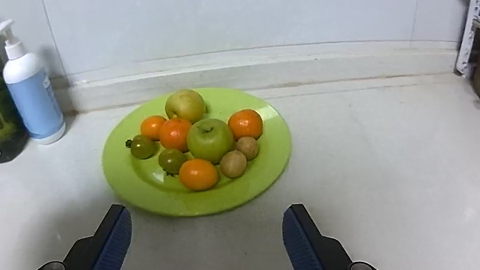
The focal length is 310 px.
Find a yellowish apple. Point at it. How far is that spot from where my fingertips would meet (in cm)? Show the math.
Where the fingertips would meet: at (209, 211), depth ≈ 12.9 cm
Yellowish apple: at (185, 106), depth ≈ 36.7 cm
Ahead = object depth - fingertip depth = 36.7 - 12.9 = 23.8 cm
Right of the fingertips ≈ -2.6 cm
Down from the fingertips ≈ -6.1 cm
Straight-line distance = sqrt(ahead^2 + right^2 + down^2) = sqrt(23.8^2 + (-2.6)^2 + (-6.1)^2) = 24.7 cm
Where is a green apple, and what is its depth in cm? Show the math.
Position in the image: (210, 140)
Edge pixels: (192, 156), (227, 124)
Size in pixels = sqrt((227 - 192)^2 + (156 - 124)^2) = 47 px
Actual size ≈ 4.8 cm
Depth = focal length * actual size / size in pixels = 310 * 4.8 / 47 = 31.7 cm
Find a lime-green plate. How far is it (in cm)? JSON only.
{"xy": [267, 168], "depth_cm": 30.8}
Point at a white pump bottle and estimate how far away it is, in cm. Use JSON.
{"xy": [31, 93], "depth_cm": 35.4}
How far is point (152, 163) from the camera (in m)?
0.348
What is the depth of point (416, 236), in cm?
23.0
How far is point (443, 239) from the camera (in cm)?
21.8
